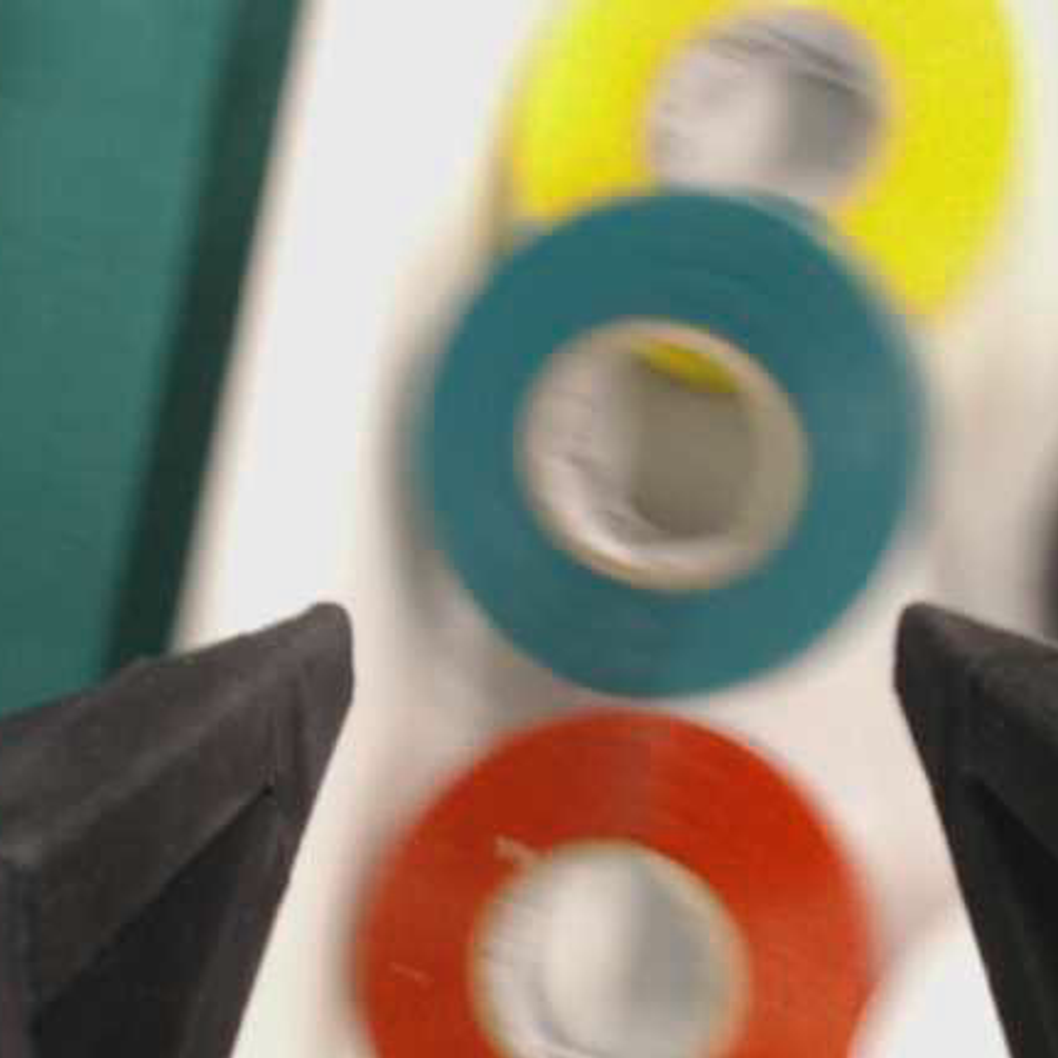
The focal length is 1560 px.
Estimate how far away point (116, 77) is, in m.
0.27
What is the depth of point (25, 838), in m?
0.10
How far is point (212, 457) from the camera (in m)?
0.26
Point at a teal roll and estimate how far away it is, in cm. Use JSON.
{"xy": [747, 276], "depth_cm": 20.6}
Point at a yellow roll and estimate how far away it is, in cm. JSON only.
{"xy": [916, 209], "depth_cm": 22.3}
